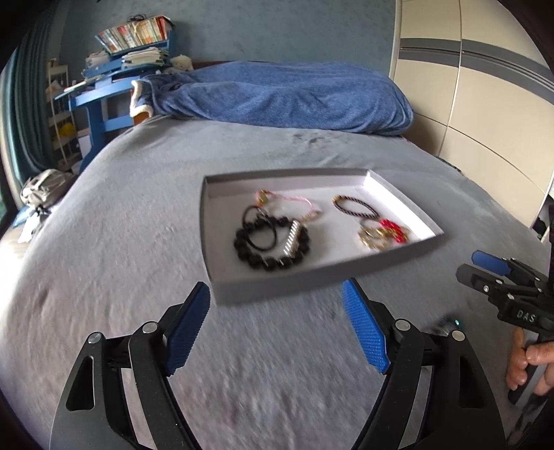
Input: Which is the more distant of the surface at (x=231, y=183) and the surface at (x=223, y=360)?
A: the surface at (x=231, y=183)
B: the surface at (x=223, y=360)
Output: A: the surface at (x=231, y=183)
Input: What's the range from the camera to the surface at (x=297, y=145)?
A: 193 mm
B: 115 mm
C: 324 mm
D: 545 mm
Output: D: 545 mm
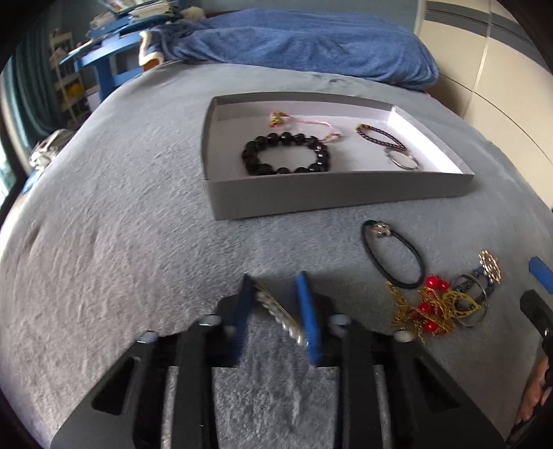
Input: Which is the more distant of the surface at (x=175, y=315) and the surface at (x=374, y=188)?
A: the surface at (x=175, y=315)
B: the surface at (x=374, y=188)
Output: B: the surface at (x=374, y=188)
Input: What's the range from the camera to the surface at (x=367, y=117)?
A: 289 mm
B: 158 mm
Output: A: 289 mm
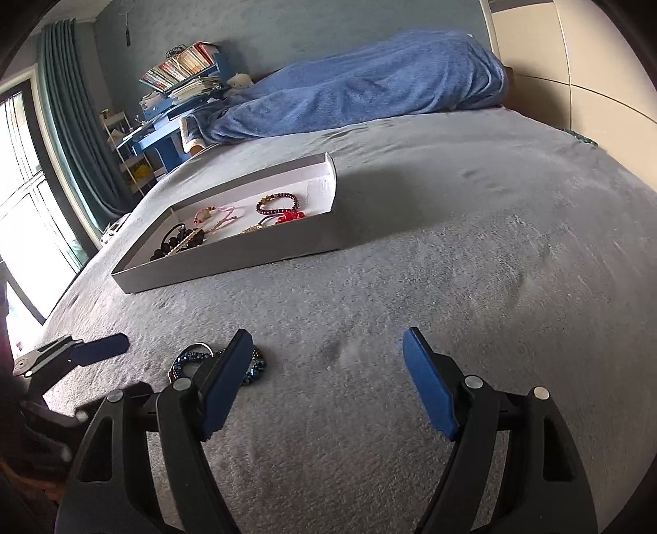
Input: Which is the more distant of the surface at (x=345, y=254) and the surface at (x=289, y=349)?
A: the surface at (x=345, y=254)
B: the surface at (x=289, y=349)
Output: A: the surface at (x=345, y=254)
Input: What's the range from the camera to the surface at (x=367, y=429)?
A: 53 mm
B: 103 mm
Output: B: 103 mm
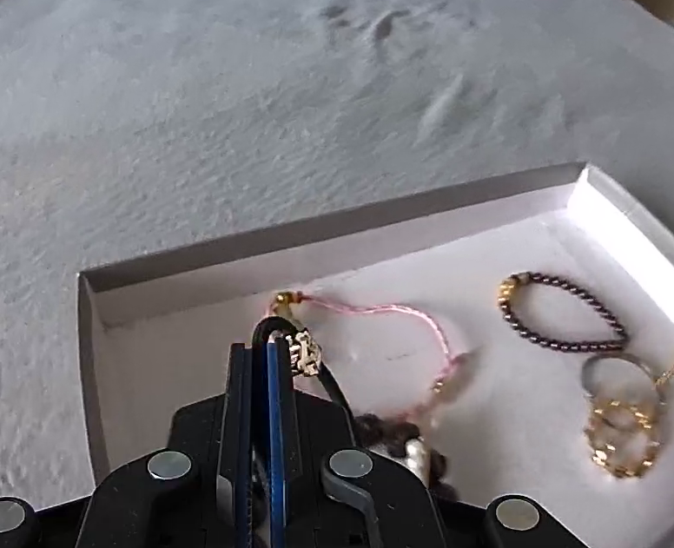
Input: Which is the more distant of the surface at (x=255, y=120) and the surface at (x=300, y=421)?
A: the surface at (x=255, y=120)
B: the surface at (x=300, y=421)
Output: A: the surface at (x=255, y=120)
Input: What's the range from the camera to the surface at (x=673, y=454)?
A: 408 mm
B: 104 mm
C: 206 mm
Output: C: 206 mm
